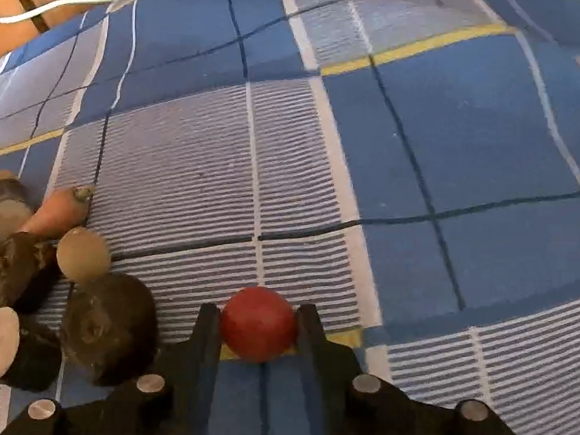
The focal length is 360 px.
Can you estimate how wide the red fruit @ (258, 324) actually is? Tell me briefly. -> Side to side, the width of the red fruit @ (258, 324) is about 2.5 cm.
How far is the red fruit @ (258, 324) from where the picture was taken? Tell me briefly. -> Measured from the camera, the red fruit @ (258, 324) is 10.8 cm away.
